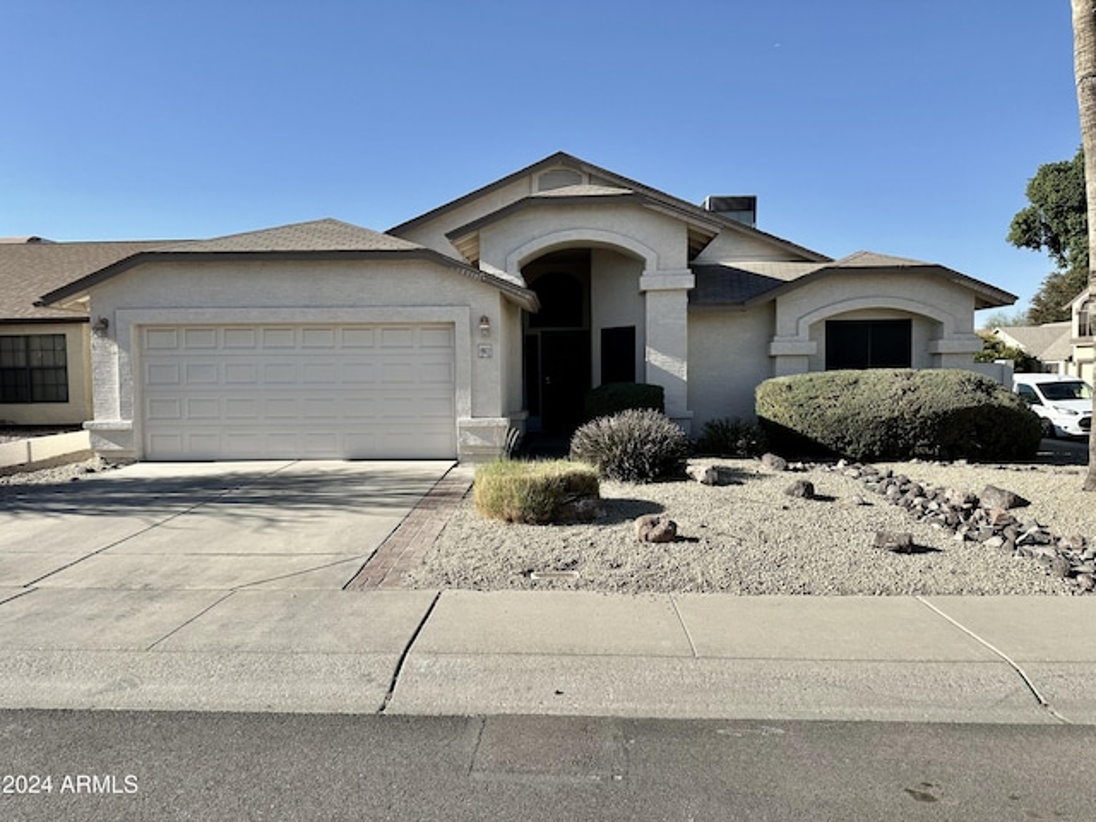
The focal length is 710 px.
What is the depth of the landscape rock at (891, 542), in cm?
677.3
